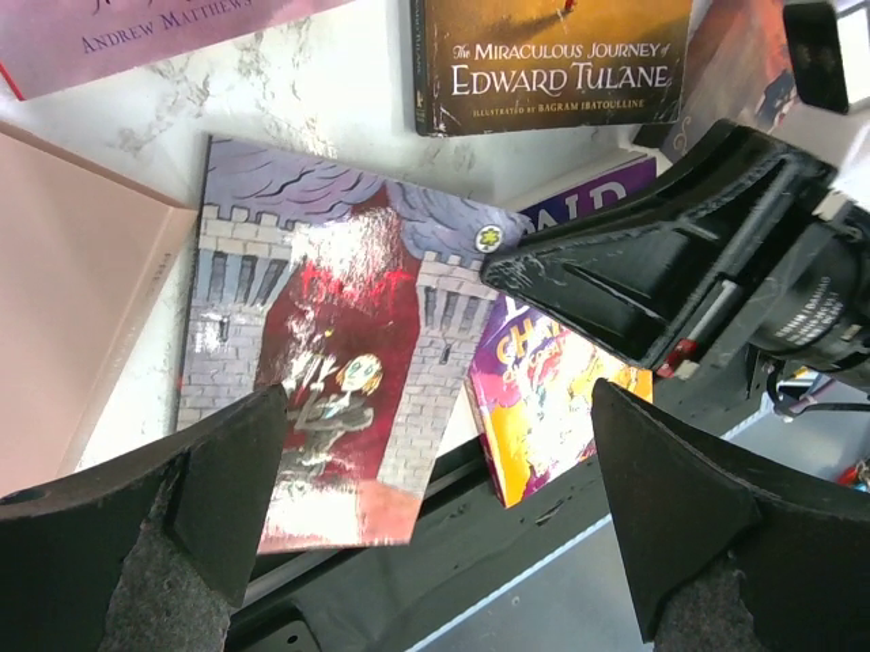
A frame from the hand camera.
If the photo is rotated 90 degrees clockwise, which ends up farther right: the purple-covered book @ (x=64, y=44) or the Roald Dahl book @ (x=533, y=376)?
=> The purple-covered book
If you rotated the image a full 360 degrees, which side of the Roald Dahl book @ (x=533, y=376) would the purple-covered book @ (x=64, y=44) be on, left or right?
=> Left
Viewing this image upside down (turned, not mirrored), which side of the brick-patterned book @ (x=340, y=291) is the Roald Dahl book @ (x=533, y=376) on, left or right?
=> Left
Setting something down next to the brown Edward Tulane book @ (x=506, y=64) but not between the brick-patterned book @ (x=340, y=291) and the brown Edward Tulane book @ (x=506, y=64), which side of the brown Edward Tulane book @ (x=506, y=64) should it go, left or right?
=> Right
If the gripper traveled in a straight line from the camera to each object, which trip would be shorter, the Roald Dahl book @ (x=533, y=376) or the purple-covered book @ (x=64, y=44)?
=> The purple-covered book
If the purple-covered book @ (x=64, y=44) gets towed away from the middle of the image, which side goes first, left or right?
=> Left
